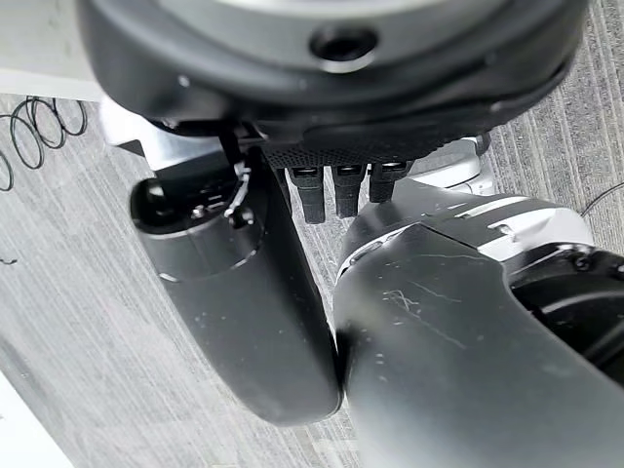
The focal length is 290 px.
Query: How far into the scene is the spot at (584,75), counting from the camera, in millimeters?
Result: 475
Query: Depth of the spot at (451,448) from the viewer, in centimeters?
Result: 7.3
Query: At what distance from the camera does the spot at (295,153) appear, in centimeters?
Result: 7.2
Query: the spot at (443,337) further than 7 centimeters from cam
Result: yes
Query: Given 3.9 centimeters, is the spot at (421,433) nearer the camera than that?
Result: no
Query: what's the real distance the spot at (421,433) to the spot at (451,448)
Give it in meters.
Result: 0.007
